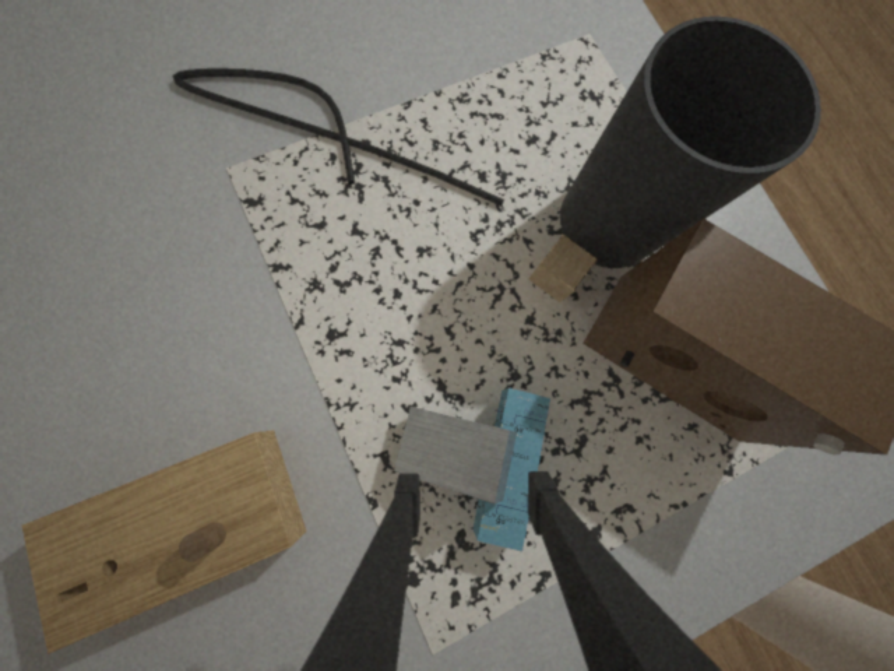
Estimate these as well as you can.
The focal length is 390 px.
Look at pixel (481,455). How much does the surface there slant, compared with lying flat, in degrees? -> 26
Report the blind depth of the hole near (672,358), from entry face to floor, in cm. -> 0.9
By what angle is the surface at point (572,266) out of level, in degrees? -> 0
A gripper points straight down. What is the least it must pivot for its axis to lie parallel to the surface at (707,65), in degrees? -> 1
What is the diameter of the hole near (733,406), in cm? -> 3.9
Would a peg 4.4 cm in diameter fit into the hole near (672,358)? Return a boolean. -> False
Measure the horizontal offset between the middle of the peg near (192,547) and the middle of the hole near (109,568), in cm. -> 6.5
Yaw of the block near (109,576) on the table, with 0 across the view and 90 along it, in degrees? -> 22
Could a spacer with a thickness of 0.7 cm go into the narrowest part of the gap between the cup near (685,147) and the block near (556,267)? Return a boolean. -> True
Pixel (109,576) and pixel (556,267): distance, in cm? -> 36.8
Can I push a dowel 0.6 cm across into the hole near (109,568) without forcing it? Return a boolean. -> True
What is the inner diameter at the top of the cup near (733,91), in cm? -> 9.3
